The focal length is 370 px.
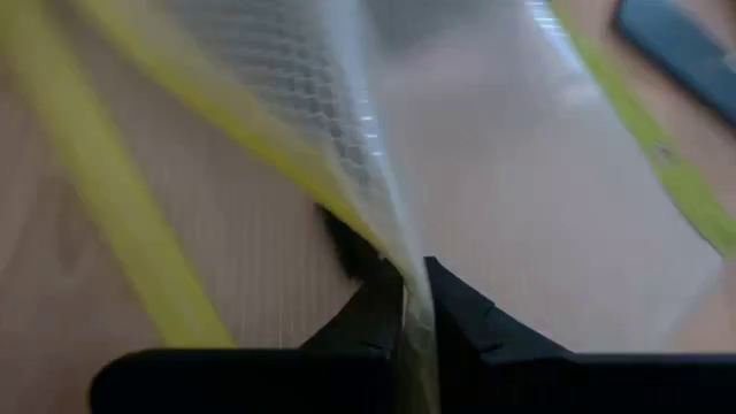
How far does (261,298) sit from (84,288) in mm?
49

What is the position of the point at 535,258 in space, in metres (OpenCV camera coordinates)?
(0.072, 0.021, 0.160)

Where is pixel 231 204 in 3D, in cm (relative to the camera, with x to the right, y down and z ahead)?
(-4.6, -0.1, 12.6)

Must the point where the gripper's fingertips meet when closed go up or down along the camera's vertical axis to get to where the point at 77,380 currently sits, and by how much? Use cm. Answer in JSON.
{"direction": "down", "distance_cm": 2.7}

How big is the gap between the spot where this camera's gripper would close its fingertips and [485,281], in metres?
0.054

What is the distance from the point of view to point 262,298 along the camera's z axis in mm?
121

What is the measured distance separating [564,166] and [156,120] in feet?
0.587

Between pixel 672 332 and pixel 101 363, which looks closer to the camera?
pixel 101 363

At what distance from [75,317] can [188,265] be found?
0.031 metres

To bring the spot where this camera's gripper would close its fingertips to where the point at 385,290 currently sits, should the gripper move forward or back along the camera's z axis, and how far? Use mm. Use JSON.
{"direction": "back", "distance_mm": 28}

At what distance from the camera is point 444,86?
175 mm

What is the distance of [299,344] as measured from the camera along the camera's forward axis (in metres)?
0.120

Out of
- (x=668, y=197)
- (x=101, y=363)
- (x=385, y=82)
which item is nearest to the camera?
(x=101, y=363)

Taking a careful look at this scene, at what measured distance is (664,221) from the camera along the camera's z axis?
0.199 m

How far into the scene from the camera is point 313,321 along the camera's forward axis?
12.4cm

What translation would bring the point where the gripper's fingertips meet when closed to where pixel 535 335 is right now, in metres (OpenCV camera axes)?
(0.018, 0.003, -0.046)

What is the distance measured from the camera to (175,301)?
11.2cm

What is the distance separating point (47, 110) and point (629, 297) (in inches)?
9.52

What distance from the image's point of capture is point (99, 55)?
0.129m

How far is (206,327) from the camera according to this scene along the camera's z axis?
113 mm

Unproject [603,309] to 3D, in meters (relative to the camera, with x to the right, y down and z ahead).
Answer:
(0.104, 0.045, 0.163)

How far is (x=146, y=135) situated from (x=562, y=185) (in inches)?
7.00

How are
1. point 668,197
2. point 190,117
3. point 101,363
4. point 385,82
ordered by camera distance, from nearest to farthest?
point 101,363, point 190,117, point 385,82, point 668,197

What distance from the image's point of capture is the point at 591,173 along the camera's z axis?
18.9 cm

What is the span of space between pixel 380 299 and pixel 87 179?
0.101 meters

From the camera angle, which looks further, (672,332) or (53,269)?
(672,332)

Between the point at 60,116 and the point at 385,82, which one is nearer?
the point at 60,116
